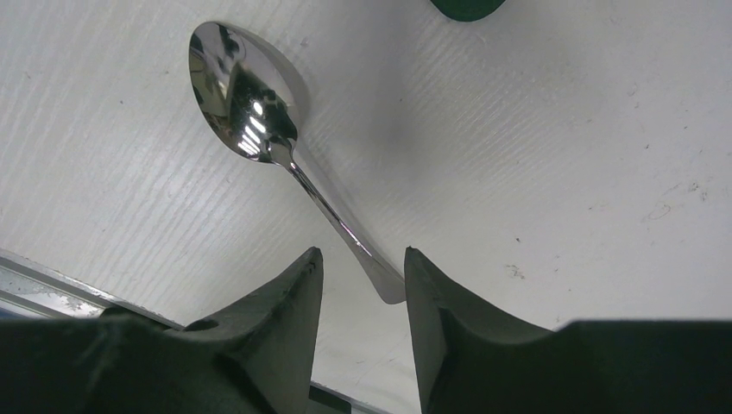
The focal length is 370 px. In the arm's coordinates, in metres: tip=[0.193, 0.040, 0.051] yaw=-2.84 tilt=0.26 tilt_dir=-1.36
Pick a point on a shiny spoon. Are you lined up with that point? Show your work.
Shiny spoon: pixel (242, 88)
Spot straight below the gripper: (362, 199)
Gap right in the picture ~ -0.045 m
Gap up in the picture ~ 0.057 m
Picture right, in the arm's axes = (cos(yaw), sin(yaw)) = (cos(-2.84), sin(-2.84)) = (-0.955, -0.297)
Picture up, in the arm's axes = (-sin(yaw), cos(yaw)) = (0.297, -0.955)
Move = gap right * picture right + gap up * picture up = -0.045 * (-0.955, -0.297) + 0.057 * (0.297, -0.955) = (0.060, -0.041) m
Target = tip + move = (0.193, 0.040) + (0.060, -0.041) = (0.253, -0.001) m
Distance to move = sqrt(0.060**2 + (-0.041)**2) = 0.073 m
Lined up (within 0.02 m)? 0.073 >= 0.02, so no
